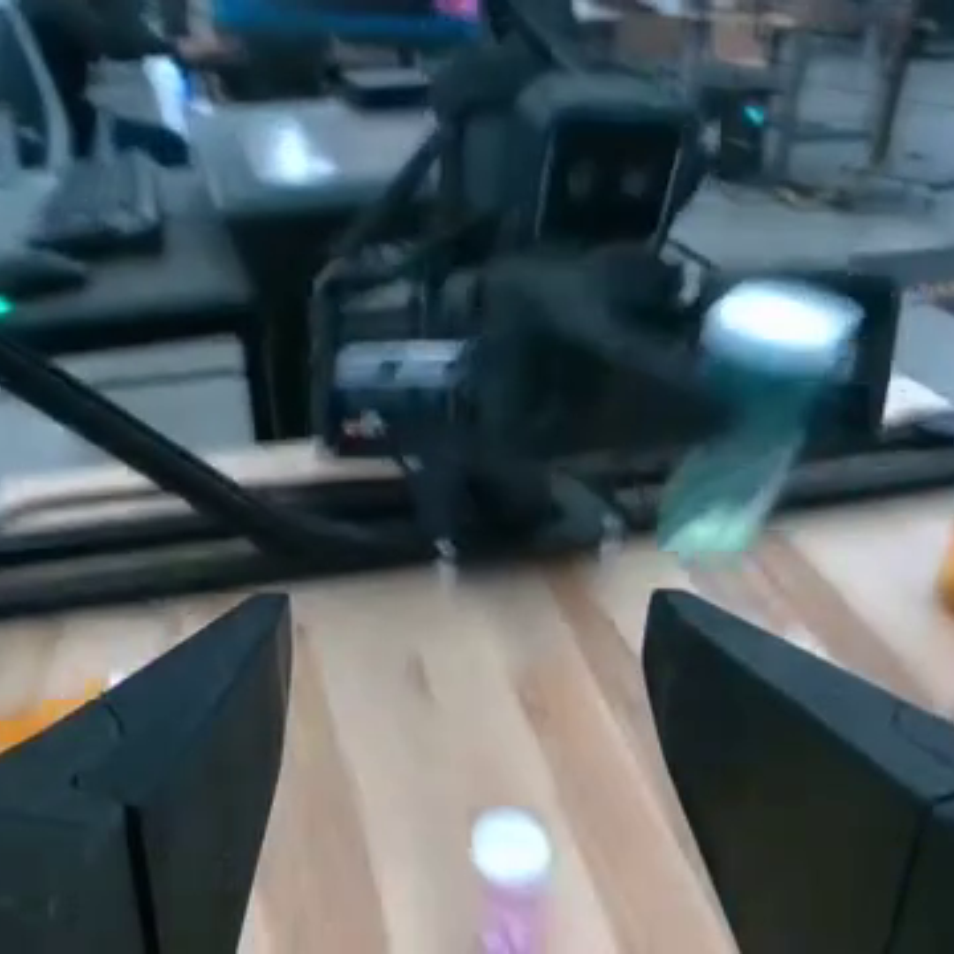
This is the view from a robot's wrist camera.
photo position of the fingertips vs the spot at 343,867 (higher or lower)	higher
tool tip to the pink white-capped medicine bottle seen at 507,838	22.7 centimetres
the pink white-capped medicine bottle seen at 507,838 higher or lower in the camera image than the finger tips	lower
